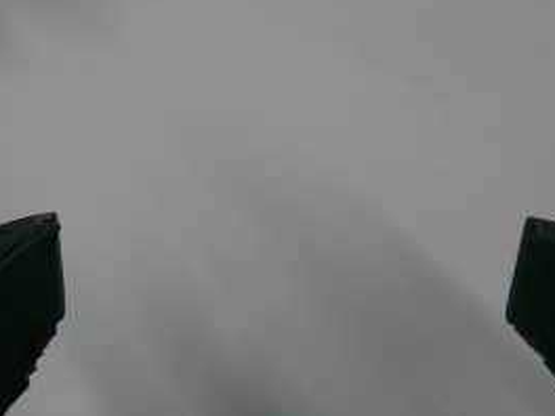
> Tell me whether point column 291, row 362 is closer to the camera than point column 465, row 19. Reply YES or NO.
YES
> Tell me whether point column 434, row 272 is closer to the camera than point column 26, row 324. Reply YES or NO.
NO
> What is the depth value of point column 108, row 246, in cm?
17.9 centimeters
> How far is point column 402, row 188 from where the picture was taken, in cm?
20.4 centimeters
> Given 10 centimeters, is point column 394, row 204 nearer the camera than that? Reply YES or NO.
NO
